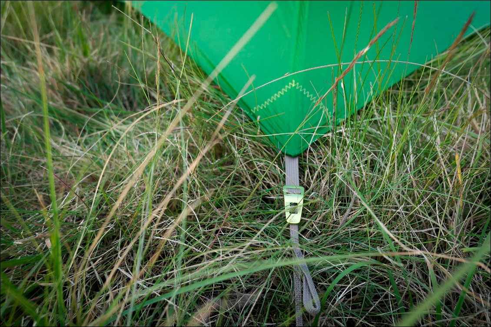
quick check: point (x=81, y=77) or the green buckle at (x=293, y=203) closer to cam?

the green buckle at (x=293, y=203)

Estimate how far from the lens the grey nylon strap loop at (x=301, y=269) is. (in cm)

approx. 44.2 centimeters

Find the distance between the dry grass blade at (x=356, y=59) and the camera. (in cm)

approx. 39.3 centimeters

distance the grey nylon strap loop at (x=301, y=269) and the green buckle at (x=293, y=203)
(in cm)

approx. 8.8 centimeters

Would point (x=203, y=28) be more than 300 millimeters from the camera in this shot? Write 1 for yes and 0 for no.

1

